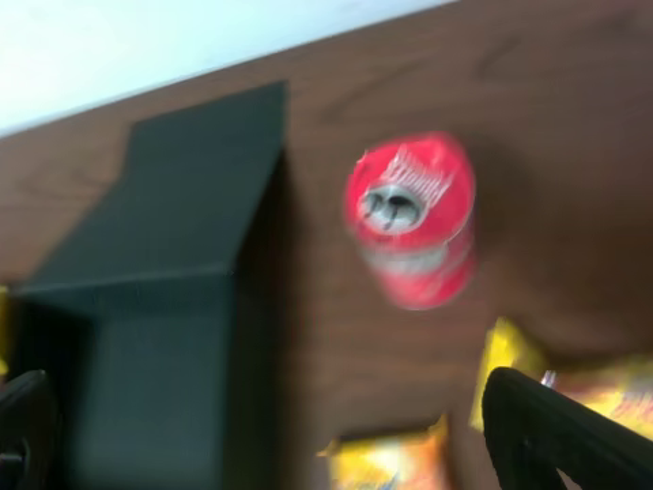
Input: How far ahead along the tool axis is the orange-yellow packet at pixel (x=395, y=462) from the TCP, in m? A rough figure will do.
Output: 0.11
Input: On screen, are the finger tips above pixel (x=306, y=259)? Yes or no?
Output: No.
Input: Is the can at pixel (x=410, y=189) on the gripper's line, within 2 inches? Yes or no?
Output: No.
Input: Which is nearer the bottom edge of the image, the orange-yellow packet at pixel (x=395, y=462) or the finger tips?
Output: The orange-yellow packet at pixel (x=395, y=462).
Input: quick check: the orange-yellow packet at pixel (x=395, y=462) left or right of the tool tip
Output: right
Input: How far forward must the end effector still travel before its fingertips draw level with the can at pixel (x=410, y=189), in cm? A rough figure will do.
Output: 15
